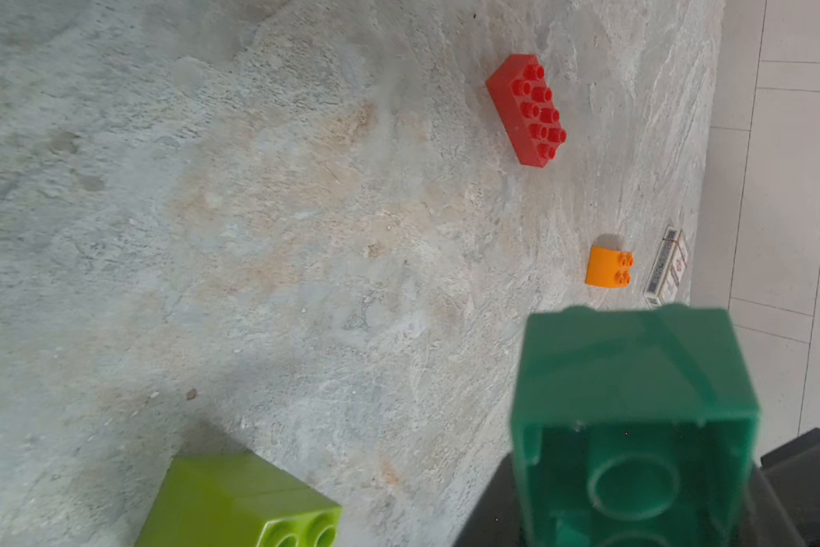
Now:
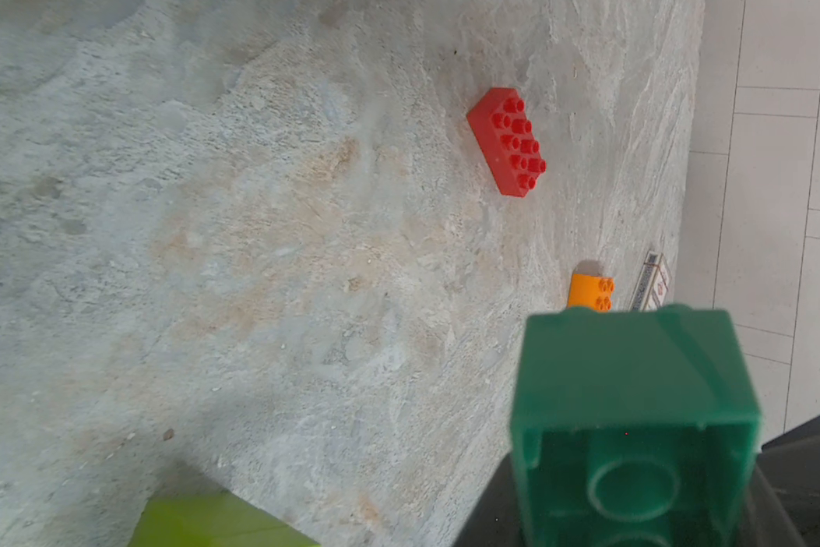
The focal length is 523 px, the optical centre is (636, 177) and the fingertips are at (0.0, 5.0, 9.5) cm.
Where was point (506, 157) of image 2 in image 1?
[526, 125]
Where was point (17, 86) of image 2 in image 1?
[30, 37]
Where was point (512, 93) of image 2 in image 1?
[532, 60]
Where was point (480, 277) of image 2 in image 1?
[499, 248]
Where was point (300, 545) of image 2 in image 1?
[322, 506]
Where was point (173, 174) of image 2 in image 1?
[190, 132]
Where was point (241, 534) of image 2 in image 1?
[263, 494]
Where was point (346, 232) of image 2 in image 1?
[366, 198]
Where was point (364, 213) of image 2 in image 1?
[383, 179]
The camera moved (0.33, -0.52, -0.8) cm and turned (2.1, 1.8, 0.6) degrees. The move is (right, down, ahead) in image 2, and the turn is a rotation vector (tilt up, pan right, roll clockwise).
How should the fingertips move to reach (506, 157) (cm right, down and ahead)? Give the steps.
In image 1: (526, 125)
Lens distortion: small, but non-square pixels can throw off triangulation
Depth by eye ≈ 33.2 cm
Right of the camera = (x − centre x) × depth / focal length = (506 − 636) × 33.2 / 523 = -8.3 cm
Down from the camera = (y − centre y) × depth / focal length = (157 − 177) × 33.2 / 523 = -1.3 cm
Offset = (right, down, depth) − fingertips = (-8.3, -1.3, 33.2) − (0.0, 5.0, 9.5) = (-8.3, -6.3, 23.7) cm
Would the fingertips close on that exact spot? no
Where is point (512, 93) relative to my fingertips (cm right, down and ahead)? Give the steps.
In image 1: (532, 60)
Lens distortion: small, but non-square pixels can throw off triangulation
Depth by eye ≈ 33.0 cm
Right of the camera ≈ -7.8 cm
Down from the camera ≈ -5.0 cm
Offset = (right, down, depth) − fingertips = (-7.8, -5.0, 33.0) − (0.0, 5.0, 9.5) = (-7.8, -10.0, 23.5) cm
Would the fingertips close on that exact spot? no
